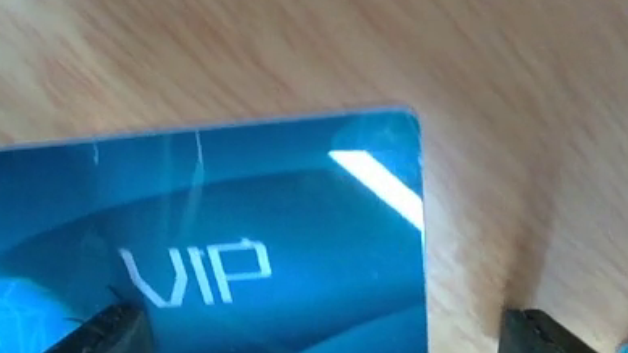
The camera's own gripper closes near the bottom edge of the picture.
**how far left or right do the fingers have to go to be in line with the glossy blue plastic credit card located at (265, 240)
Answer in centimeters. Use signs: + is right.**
-0.8

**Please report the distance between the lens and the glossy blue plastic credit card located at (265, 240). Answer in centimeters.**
8.7

